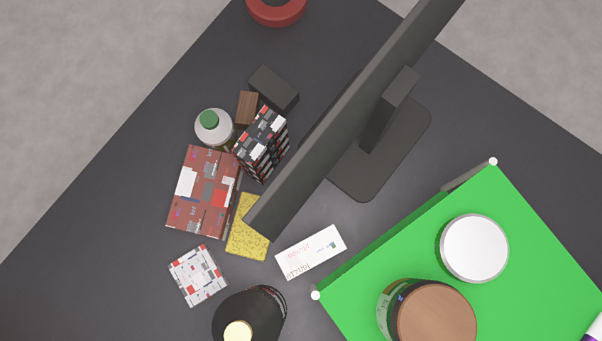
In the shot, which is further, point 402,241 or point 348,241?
point 348,241

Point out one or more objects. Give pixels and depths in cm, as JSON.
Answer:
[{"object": "box", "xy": [206, 192], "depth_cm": 82.3}]

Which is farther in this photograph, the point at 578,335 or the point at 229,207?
the point at 229,207

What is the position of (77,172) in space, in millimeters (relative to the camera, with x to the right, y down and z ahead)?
(-856, 9, 1852)

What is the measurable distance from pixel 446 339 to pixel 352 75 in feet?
1.867

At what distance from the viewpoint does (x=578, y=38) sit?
194.0 cm

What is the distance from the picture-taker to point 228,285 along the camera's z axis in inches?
33.01

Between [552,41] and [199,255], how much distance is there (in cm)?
174.7

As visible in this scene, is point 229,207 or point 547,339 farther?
point 229,207

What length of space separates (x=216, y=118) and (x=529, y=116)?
0.578m

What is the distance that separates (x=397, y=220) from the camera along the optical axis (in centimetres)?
87.3

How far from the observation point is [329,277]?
0.847 m

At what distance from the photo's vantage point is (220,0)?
198.6cm

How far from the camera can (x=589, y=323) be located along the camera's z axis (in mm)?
607

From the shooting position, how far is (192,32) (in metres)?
1.960

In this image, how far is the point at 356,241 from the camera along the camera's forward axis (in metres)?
0.867

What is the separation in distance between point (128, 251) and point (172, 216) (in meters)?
0.125

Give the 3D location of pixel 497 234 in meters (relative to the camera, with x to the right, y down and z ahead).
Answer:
(0.242, 0.078, 0.595)
